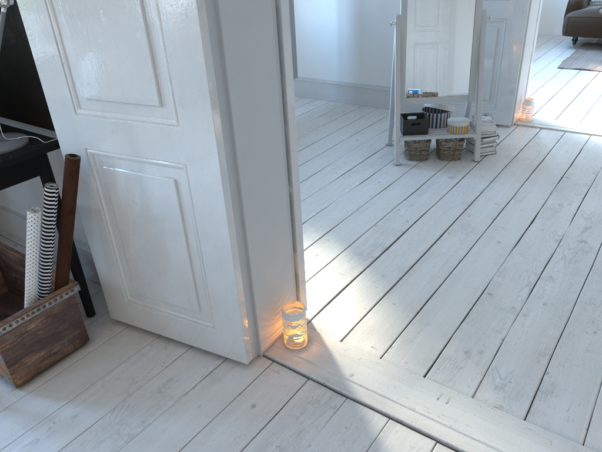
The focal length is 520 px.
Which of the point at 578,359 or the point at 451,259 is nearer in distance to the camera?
the point at 578,359

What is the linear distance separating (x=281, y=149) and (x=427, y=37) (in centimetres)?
197

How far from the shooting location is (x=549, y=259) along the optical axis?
238cm

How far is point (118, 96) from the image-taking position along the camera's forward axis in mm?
1543

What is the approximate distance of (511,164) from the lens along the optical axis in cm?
334

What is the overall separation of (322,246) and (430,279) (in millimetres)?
563

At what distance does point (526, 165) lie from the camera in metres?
3.32

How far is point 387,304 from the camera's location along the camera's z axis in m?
2.16

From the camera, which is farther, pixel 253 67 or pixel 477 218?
pixel 477 218

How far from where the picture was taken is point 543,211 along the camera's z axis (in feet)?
9.13

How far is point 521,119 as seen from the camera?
13.2 feet

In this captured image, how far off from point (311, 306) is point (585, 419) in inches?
41.0

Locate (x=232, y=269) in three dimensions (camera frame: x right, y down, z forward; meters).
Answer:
(-0.22, 0.11, 1.67)

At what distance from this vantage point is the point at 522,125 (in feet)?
13.0

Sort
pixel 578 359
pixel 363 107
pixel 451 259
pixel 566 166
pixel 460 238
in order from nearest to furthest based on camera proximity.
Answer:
1. pixel 578 359
2. pixel 451 259
3. pixel 460 238
4. pixel 566 166
5. pixel 363 107

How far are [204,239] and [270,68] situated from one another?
0.57 metres

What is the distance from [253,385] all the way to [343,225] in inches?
46.4

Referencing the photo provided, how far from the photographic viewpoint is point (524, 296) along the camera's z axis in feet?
7.07

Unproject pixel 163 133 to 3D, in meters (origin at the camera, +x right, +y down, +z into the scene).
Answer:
(-0.40, -0.30, 1.53)

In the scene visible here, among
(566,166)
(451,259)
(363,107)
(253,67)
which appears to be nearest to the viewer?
(253,67)

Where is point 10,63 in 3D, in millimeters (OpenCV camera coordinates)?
(-1099, -651, 1970)

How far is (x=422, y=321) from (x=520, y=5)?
8.59 feet
